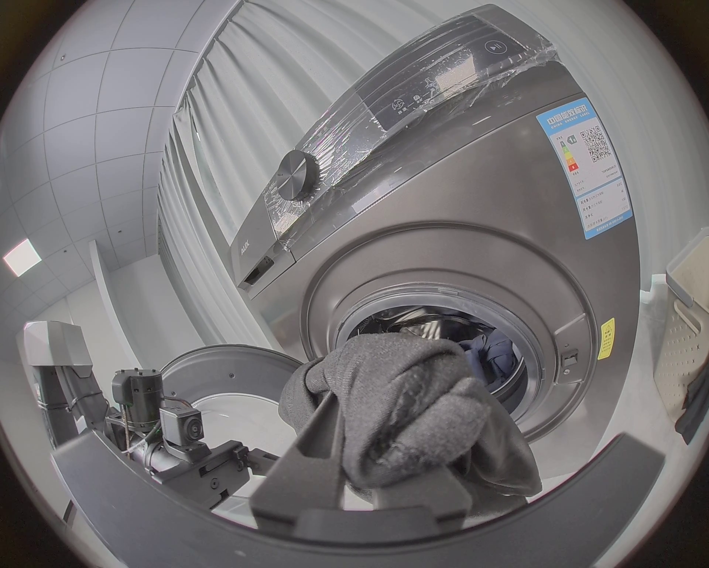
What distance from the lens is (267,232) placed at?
0.867ft

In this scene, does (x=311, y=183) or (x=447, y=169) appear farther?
(x=311, y=183)

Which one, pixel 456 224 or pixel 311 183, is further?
pixel 311 183

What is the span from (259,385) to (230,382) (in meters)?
0.052

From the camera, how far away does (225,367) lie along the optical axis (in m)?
0.276

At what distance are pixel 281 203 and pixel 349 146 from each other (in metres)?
0.118

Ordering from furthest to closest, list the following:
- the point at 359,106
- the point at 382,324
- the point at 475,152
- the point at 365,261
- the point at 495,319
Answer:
the point at 382,324
the point at 365,261
the point at 495,319
the point at 359,106
the point at 475,152

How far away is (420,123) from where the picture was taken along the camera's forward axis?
124mm

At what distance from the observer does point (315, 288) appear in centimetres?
28.3

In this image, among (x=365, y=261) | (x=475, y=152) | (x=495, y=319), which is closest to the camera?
(x=475, y=152)

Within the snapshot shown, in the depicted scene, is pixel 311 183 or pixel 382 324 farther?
pixel 382 324

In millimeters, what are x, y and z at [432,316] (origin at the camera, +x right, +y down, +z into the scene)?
(219, 92, 514)

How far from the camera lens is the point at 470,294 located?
17.5cm

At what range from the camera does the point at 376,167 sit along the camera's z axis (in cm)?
16.0

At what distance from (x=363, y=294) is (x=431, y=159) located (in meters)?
0.171

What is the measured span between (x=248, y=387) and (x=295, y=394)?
0.900 feet

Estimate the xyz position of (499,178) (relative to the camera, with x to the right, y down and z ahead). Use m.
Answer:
(0.115, -0.085, 0.119)

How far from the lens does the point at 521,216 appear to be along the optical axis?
0.401ft

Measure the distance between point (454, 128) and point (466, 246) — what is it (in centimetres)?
10.3

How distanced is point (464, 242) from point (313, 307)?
9.31 inches

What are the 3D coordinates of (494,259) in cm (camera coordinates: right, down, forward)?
(12.9, -2.2, 15.3)

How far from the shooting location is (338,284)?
0.260 metres

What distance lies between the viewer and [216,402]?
0.863 feet
